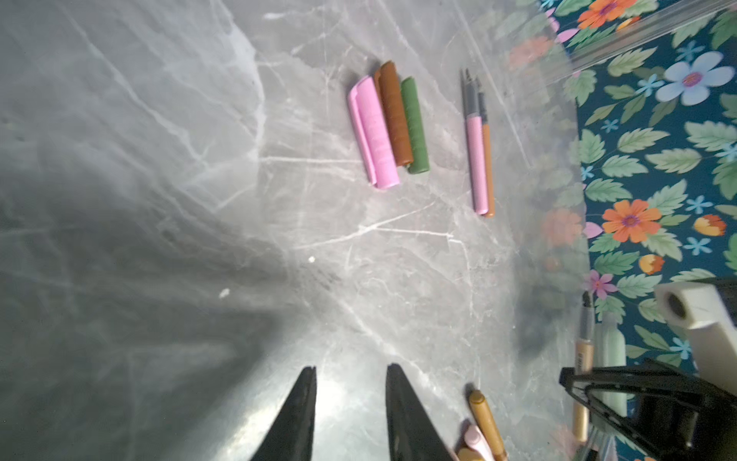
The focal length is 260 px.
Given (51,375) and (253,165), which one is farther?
(253,165)

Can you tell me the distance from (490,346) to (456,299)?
0.07 m

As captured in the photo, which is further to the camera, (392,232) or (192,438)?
(392,232)

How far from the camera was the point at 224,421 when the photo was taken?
96 millimetres

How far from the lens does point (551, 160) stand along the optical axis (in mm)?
420

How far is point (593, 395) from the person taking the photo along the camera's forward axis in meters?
0.23

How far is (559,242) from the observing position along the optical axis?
419mm

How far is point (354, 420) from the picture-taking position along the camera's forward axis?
134 mm

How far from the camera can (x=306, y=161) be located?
126 mm

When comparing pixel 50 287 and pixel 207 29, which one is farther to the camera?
pixel 207 29

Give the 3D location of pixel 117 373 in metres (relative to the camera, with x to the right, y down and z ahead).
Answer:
(-0.072, 0.040, 0.079)

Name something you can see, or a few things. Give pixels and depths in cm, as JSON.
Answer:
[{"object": "brown cap", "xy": [394, 116], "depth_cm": 15.5}, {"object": "pink cap", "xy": [375, 131], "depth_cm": 14.3}, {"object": "green cap", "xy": [415, 127], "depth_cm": 16.6}]

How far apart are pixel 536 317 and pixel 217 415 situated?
0.36 meters

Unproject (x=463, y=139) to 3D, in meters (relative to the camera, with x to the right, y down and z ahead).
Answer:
(0.098, -0.079, 0.230)

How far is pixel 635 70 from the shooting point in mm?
562

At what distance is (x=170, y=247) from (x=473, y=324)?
22.1 cm

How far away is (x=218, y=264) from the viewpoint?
0.10 meters

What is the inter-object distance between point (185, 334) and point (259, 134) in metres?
0.08
